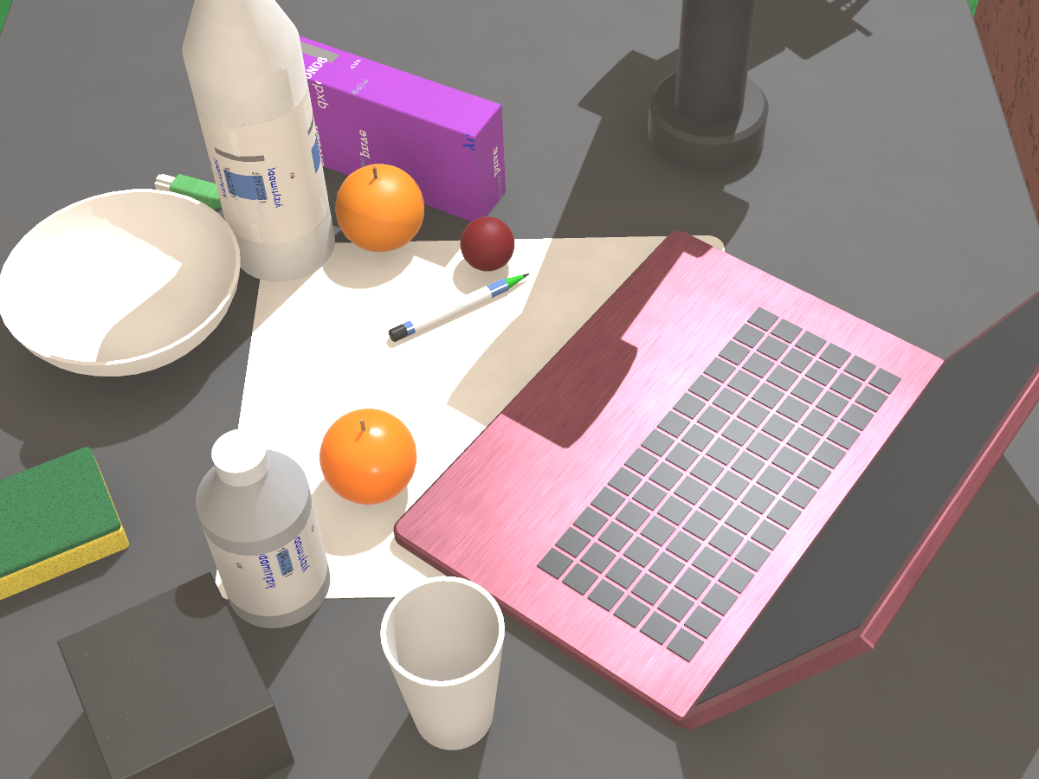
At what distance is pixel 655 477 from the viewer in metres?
0.92

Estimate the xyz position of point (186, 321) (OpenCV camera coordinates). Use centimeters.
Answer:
(-23.9, -4.9, 102.2)

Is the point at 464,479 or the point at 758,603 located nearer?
the point at 758,603

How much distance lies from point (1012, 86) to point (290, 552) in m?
0.92

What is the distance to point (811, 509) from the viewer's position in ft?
2.95

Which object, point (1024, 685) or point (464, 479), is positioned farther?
point (464, 479)

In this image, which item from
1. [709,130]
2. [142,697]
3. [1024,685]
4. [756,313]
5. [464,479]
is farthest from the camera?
[709,130]

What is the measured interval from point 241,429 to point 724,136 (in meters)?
0.48

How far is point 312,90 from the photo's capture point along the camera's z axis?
1065 millimetres

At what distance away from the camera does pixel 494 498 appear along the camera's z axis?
0.91 metres

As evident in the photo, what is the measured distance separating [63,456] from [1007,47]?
983 mm

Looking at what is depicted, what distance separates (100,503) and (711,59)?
53.4cm

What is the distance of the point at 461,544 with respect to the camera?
88.9cm

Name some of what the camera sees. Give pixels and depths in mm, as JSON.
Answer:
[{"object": "bowl", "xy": [120, 282], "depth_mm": 1048}, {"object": "laptop", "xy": [724, 481], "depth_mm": 913}]

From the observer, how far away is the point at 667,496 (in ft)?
2.98

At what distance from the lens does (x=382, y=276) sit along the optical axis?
1.05 meters

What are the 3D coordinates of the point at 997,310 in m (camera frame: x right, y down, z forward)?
(0.341, -0.056, 1.016)

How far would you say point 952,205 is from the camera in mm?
1083
